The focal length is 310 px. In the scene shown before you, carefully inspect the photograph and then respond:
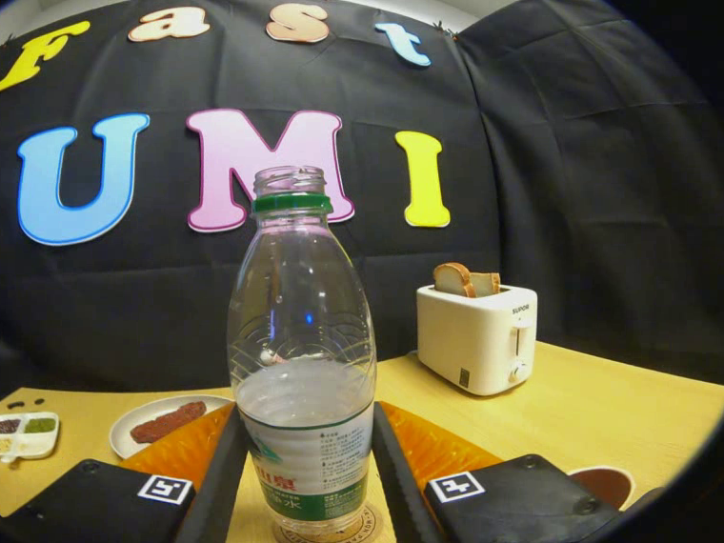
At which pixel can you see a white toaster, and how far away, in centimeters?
(477,338), 39.7 centimeters

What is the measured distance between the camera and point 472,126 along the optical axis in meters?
0.904

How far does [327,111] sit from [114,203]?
1.649ft

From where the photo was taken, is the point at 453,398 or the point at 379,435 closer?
the point at 379,435

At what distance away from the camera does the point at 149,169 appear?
437 millimetres

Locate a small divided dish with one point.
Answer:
(20,433)

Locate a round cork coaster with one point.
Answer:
(366, 531)

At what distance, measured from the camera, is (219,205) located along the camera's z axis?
502 mm

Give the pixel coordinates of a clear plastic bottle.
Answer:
(304,324)

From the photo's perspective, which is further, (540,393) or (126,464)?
(540,393)

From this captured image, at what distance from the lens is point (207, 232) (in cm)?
49.3

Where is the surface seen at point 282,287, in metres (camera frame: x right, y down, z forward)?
(-0.026, 0.006, 0.100)

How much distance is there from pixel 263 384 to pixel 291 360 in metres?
0.015

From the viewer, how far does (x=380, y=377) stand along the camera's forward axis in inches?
19.38

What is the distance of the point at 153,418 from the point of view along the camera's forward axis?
30.5cm

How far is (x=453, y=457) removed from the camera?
0.088 m

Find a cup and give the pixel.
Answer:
(603,483)

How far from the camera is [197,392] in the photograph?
44.2cm

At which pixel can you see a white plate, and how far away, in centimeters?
(126, 434), 24.8 centimeters

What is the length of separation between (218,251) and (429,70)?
94.9cm

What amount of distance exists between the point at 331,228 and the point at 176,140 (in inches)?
14.56

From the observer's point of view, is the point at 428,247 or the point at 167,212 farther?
the point at 428,247

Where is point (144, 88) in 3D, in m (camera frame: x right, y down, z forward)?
(-0.427, -0.451, 0.418)
